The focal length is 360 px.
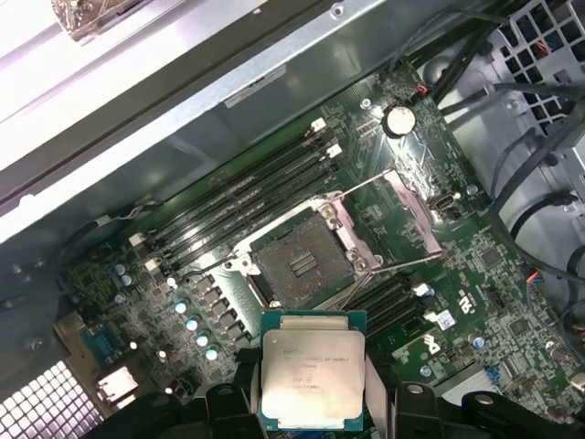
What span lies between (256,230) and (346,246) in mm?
67

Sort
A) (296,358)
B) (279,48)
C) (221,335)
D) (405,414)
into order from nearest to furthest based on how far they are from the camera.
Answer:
(405,414), (279,48), (296,358), (221,335)

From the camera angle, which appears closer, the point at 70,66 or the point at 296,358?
the point at 296,358

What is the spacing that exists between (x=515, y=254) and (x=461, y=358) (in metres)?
0.09

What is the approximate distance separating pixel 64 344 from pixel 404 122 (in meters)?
0.28

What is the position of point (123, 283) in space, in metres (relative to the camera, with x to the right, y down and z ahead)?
(-0.123, 0.044, 0.263)

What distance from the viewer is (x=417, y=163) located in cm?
26.9

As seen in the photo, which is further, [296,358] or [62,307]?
[62,307]

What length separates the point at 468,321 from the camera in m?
0.28

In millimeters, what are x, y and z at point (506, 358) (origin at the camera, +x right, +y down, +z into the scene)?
(168, 105, 279)

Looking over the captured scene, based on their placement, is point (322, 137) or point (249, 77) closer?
point (249, 77)

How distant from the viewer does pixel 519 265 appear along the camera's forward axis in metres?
0.27

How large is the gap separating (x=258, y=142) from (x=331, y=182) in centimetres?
6.1

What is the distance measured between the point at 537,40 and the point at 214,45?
0.759 ft

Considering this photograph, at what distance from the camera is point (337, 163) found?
259 mm

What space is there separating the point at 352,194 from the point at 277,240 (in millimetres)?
66

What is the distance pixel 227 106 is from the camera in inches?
6.10

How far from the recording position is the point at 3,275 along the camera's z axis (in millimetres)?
188

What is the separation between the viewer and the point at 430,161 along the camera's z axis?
10.58 inches

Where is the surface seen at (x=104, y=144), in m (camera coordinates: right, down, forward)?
(-0.060, -0.026, 0.116)

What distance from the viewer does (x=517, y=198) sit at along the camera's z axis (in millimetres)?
285

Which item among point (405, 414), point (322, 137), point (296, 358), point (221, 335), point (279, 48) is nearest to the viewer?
point (405, 414)

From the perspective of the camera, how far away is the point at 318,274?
26.9cm
